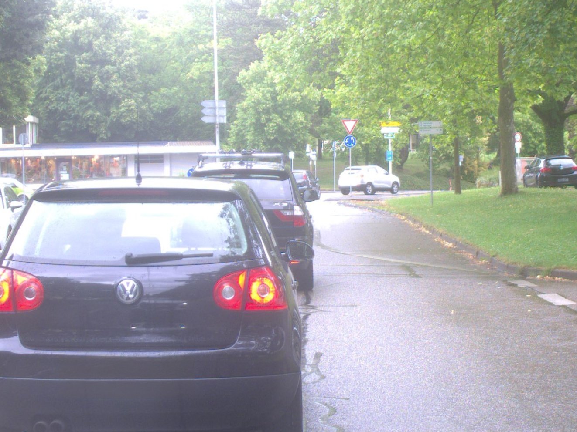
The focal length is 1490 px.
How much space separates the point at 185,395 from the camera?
7.07m

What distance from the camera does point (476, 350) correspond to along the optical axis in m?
12.6

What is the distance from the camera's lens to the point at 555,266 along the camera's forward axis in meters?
21.7

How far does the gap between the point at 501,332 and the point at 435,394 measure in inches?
166

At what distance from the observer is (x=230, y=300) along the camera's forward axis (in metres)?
7.26

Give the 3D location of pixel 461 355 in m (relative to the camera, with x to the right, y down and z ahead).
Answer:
(1.43, 1.14, 12.40)

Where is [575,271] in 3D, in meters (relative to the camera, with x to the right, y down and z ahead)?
(4.08, 0.79, 21.26)

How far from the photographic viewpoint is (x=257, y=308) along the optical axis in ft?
23.7

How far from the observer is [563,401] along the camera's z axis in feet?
32.8

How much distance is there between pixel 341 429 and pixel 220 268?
204cm

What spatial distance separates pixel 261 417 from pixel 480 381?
157 inches

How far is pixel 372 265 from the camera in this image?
23.9 meters

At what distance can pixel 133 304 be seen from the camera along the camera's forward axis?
714 centimetres

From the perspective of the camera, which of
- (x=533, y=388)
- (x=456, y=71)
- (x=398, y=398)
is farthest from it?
(x=456, y=71)

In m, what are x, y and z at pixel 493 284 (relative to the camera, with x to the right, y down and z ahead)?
(2.77, 0.91, 20.15)

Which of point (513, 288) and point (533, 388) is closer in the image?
point (533, 388)

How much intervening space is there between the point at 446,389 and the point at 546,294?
823 centimetres

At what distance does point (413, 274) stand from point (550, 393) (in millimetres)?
11713

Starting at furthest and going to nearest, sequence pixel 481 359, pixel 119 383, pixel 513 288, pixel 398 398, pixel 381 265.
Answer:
pixel 381 265 → pixel 513 288 → pixel 481 359 → pixel 398 398 → pixel 119 383

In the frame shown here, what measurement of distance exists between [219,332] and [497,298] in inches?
432

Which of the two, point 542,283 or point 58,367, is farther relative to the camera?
point 542,283

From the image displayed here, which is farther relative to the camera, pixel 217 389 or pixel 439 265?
pixel 439 265

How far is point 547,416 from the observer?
9.40 metres
